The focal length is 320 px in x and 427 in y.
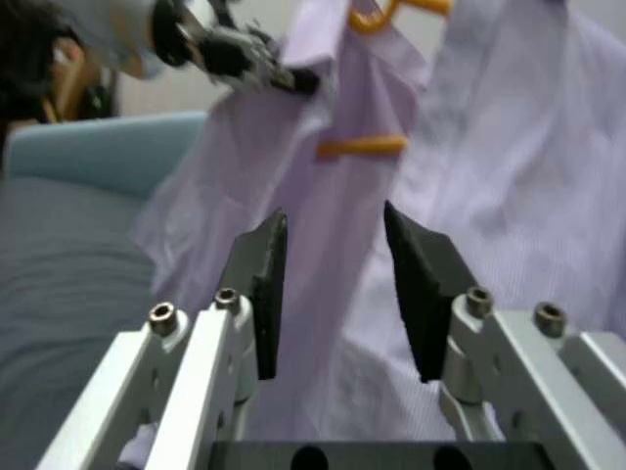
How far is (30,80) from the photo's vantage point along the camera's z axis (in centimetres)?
106.7

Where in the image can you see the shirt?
(509, 196)

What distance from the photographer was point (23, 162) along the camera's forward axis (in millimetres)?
1030

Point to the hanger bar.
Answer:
(359, 147)
